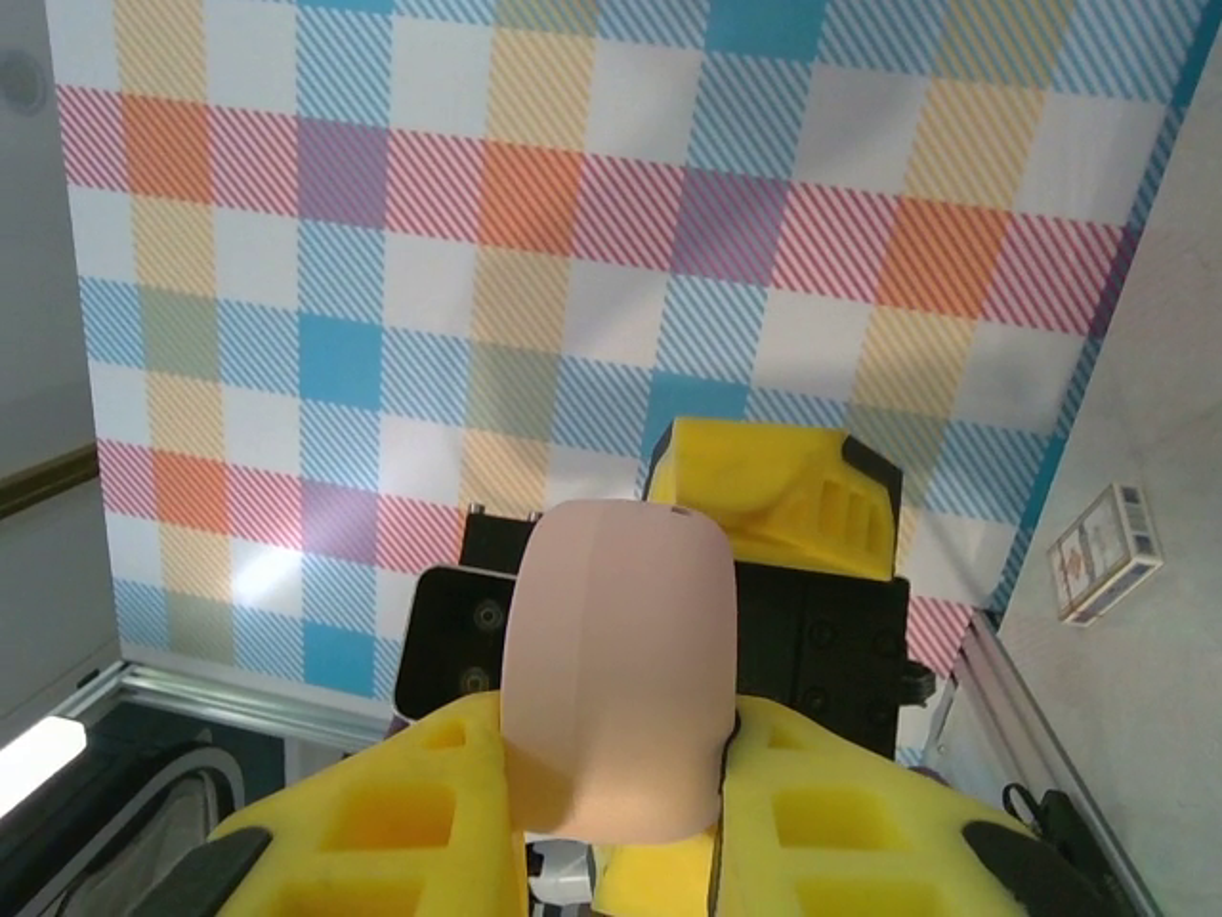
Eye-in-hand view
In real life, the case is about 38 mm long.
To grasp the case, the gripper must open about 25 mm.
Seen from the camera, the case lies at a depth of 77 mm.
